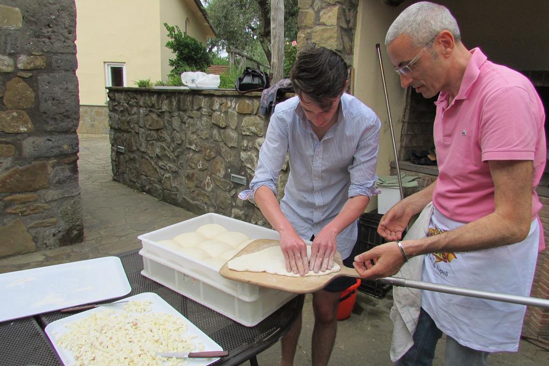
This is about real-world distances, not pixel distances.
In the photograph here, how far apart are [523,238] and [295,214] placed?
1023 mm

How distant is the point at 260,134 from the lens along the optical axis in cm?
359

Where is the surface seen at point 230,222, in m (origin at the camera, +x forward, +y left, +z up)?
(1.79, 0.22, -0.19)

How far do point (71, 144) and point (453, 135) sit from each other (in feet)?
11.3

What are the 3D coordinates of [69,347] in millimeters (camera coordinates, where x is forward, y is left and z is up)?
(1066, 591, -474)

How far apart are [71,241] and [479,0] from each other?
4.85 m

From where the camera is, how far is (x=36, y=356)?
1.04 m

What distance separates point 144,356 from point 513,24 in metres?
4.36

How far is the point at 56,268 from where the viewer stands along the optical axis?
1.49 metres

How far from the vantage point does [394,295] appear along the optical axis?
1575mm

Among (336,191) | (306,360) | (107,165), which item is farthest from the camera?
(107,165)

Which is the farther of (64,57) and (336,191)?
(64,57)

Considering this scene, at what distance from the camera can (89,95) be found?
1218cm

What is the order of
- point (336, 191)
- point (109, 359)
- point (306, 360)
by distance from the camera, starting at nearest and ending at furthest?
point (109, 359), point (336, 191), point (306, 360)

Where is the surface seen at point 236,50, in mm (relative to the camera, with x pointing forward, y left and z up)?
(6771, 702, 2423)

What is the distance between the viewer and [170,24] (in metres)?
12.4

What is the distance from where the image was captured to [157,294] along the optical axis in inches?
54.3

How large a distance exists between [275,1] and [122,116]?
3508 mm

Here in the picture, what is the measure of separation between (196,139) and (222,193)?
2.54 feet

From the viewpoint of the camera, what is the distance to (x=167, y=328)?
116cm

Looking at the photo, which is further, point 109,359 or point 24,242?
point 24,242

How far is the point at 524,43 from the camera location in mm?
3694

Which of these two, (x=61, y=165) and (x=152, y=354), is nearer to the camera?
(x=152, y=354)
